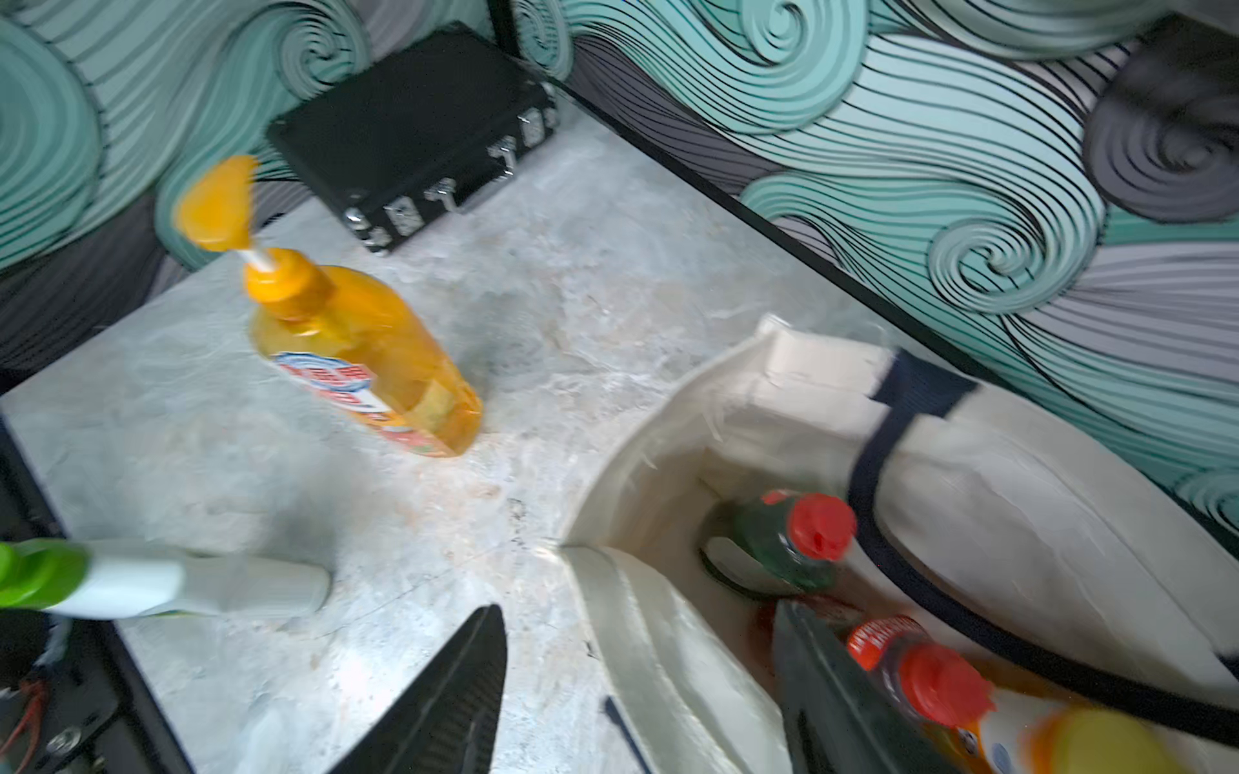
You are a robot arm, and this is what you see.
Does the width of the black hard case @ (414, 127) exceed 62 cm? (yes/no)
No.
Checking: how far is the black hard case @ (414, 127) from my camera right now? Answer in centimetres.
52.7
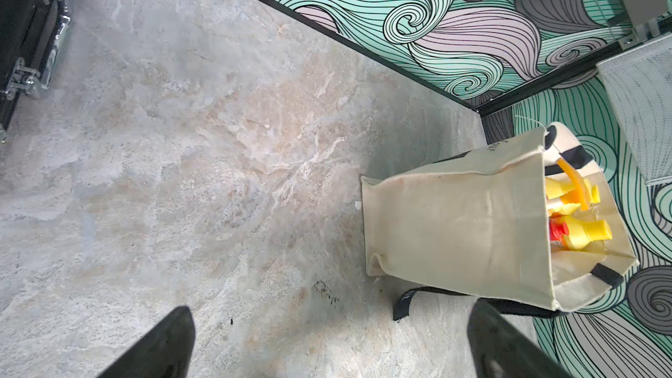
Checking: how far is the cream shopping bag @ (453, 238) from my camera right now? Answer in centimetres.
32.9
